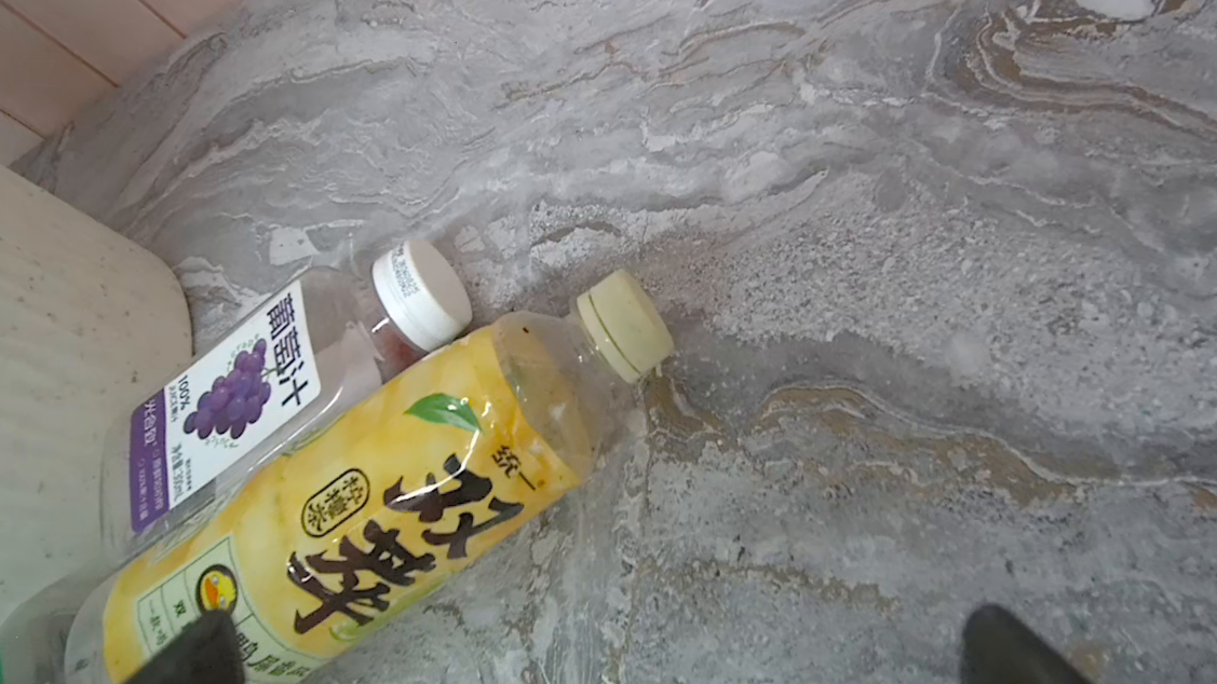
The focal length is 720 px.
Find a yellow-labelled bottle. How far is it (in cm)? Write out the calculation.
Position in the image: (487, 429)
Edge pixels: (317, 436), (425, 593)
Apparent size = √((425 - 317)² + (593 - 436)²) = 191 px
Real size ≈ 5.6 cm
Depth = focal length × real size / apparent size = 720 × 5.6 / 191 = 21.1 cm
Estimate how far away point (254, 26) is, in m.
0.469
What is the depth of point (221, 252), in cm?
38.4
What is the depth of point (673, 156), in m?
0.287
